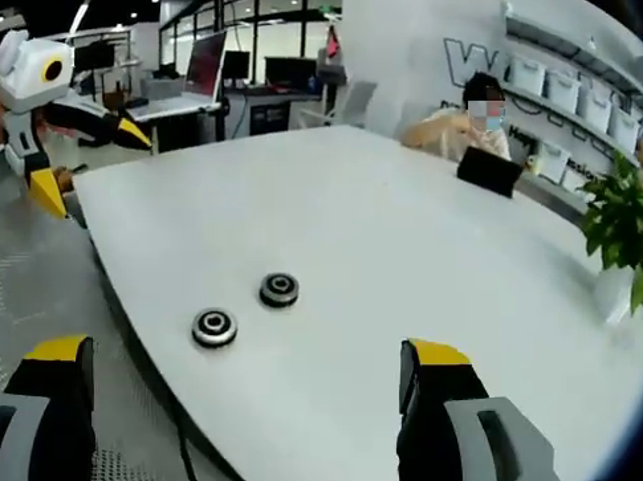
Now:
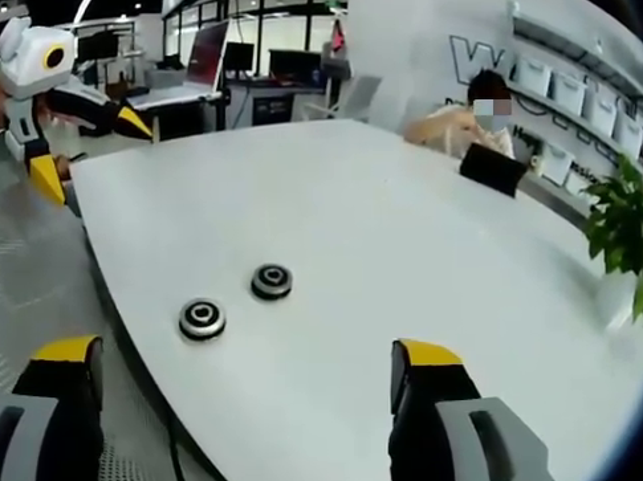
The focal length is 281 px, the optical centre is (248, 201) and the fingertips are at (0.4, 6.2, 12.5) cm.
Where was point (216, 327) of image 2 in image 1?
[228, 335]
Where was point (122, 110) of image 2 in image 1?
[122, 122]
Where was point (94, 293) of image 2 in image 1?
[104, 305]
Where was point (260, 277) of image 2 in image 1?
[268, 286]
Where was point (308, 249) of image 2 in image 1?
[311, 257]
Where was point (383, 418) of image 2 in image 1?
[392, 418]
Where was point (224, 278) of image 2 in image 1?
[232, 288]
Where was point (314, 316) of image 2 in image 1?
[321, 321]
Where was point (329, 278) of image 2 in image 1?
[334, 285]
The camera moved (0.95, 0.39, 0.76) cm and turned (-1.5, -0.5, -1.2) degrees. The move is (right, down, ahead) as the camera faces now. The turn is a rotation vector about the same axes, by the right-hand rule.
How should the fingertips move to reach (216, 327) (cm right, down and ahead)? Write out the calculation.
Same point in image 1: (228, 335)
Lens distortion: small
Without the rotation = (228, 335) rotated by (1.5, 0.5, 1.2) degrees = (228, 326)
Shift in x = 228 − 216 = 12 px
Pixels from centre = 228 − 248 = -20 px
Depth = (focal length × move right − pixels from centre × move ahead) / shift = (281 × 0.95 − (-20) × 0.76) / 12 = (266.95 − (-15.2)) / 12 = 282.15 / 12 = 23.5 cm
Right of the camera ≈ -2.9 cm
Down from the camera ≈ 11.4 cm
Offset = (right, down, depth) − fingertips = (-2.9, 11.4, 23.5) − (0.4, 6.2, 12.5) = (-3.3, 5.2, 11.0) cm
Is that point where the fingertips would close? no
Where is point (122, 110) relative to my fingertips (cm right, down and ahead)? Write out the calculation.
Same point in image 1: (122, 122)
Lens distortion: too large to triangulate
Depth ≈ 26.7 cm
Right of the camera ≈ -13.4 cm
Down from the camera ≈ -9.7 cm
Offset = (right, down, depth) − fingertips = (-13.4, -9.7, 26.7) − (0.4, 6.2, 12.5) = (-13.8, -15.9, 14.2) cm
Is that point where the fingertips would close? no
